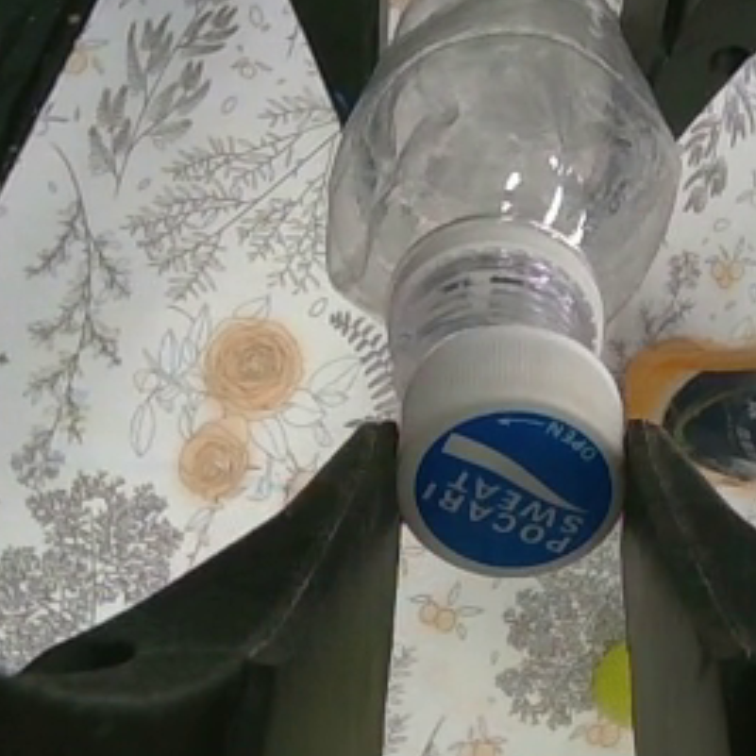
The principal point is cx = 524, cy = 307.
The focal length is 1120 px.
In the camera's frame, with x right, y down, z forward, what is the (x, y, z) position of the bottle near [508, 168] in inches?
(-0.1, -0.9, 6.9)
